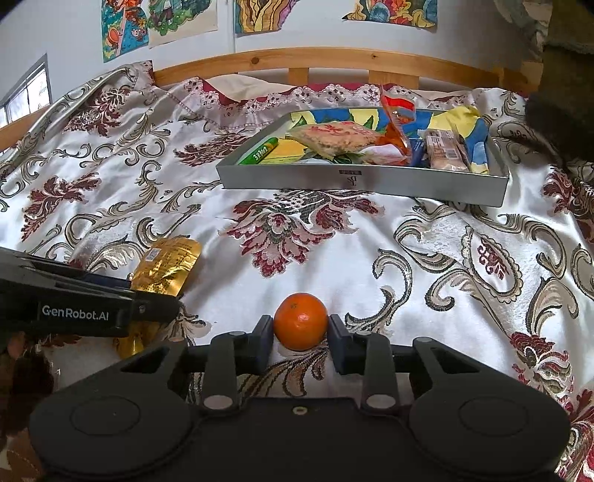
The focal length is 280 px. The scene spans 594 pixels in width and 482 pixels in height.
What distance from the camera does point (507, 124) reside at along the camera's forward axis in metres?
0.288

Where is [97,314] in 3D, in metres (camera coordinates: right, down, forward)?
(-0.103, 0.030, 0.111)

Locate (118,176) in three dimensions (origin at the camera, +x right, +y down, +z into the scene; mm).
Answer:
(-291, -127, 360)

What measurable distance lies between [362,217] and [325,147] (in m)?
0.122

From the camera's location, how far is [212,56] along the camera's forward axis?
0.609 metres

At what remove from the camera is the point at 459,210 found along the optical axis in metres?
0.251

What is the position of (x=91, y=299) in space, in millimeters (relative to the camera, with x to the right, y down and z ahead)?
(-102, 21, 107)

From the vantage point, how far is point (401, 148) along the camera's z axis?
27.3 centimetres

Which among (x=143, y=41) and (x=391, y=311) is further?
(x=143, y=41)

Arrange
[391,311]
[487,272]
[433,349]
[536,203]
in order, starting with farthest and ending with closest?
1. [536,203]
2. [487,272]
3. [391,311]
4. [433,349]

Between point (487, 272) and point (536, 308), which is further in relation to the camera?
point (487, 272)

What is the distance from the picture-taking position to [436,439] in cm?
4.1

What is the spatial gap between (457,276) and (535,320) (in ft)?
0.247

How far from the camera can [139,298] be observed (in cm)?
13.9

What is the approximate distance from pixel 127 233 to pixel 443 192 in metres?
0.314

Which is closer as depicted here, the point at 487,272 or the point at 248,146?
the point at 487,272

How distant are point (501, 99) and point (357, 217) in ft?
1.300

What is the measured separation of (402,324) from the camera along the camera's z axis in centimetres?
15.9

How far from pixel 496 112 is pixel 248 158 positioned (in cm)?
42.2

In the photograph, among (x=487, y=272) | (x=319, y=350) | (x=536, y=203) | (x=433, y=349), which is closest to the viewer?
(x=433, y=349)

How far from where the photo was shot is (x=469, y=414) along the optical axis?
0.045m

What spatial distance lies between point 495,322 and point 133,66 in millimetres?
874

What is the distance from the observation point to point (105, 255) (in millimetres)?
212
